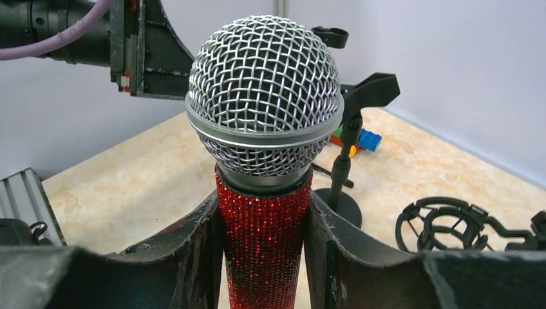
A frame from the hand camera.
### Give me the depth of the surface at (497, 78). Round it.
It's roughly 20 inches from the lens.

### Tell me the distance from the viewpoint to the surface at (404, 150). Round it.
About 24 inches from the camera.

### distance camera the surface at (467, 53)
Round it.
Its depth is about 21 inches.

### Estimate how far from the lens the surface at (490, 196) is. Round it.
I'd say 20 inches.

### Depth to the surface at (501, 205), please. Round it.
20 inches, roughly.

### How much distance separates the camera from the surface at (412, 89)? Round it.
Approximately 26 inches.

